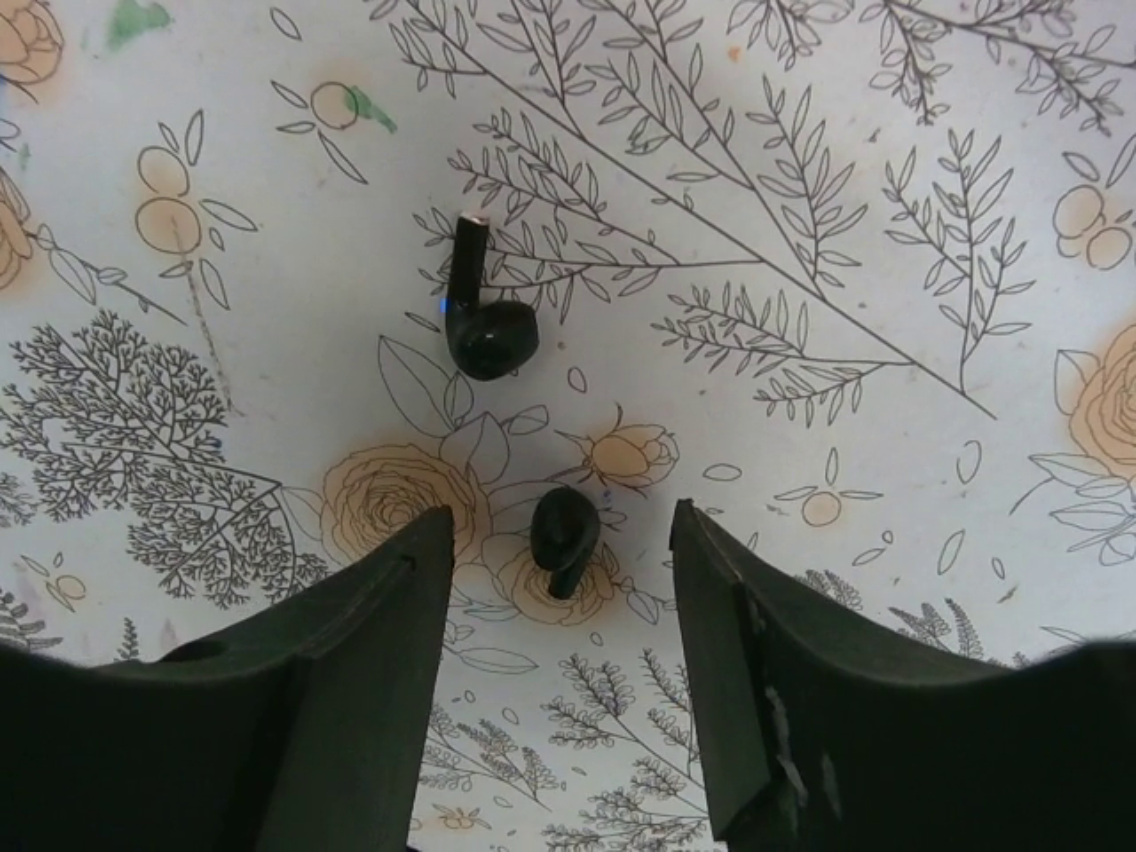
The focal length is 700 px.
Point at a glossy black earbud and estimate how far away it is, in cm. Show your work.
Pixel: (565, 519)
Edge pixels: (531, 528), (591, 555)
Size in pixels = √((591 - 531)² + (555 - 528)²) = 66 px
True size ≈ 1.6 cm
Depth = focal length × true size / size in pixels = 700 × 1.6 / 66 = 17.0 cm
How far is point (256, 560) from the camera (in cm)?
17.1
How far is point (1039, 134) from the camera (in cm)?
12.5
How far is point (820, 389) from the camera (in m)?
0.148
